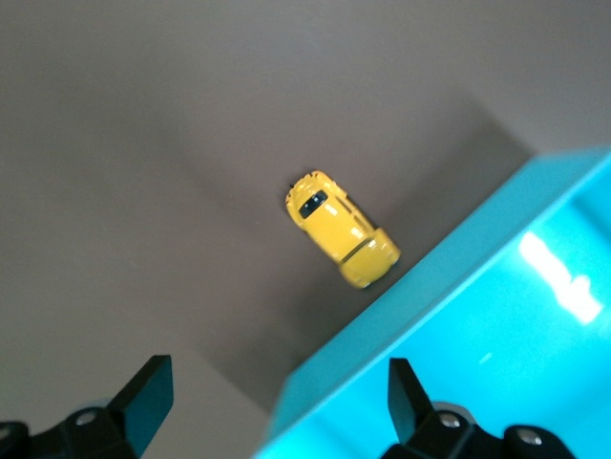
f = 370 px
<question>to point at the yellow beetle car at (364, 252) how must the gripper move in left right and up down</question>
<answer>2.2in to the right, 1.1in up</answer>
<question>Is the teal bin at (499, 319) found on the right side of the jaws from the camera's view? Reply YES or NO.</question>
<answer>YES</answer>
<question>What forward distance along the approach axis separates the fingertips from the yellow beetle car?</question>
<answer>5.3in</answer>
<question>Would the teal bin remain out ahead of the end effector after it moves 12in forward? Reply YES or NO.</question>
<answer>NO</answer>
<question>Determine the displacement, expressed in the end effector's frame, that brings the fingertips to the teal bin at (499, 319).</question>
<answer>7.3in to the right, 1.5in down, 6.3in forward</answer>
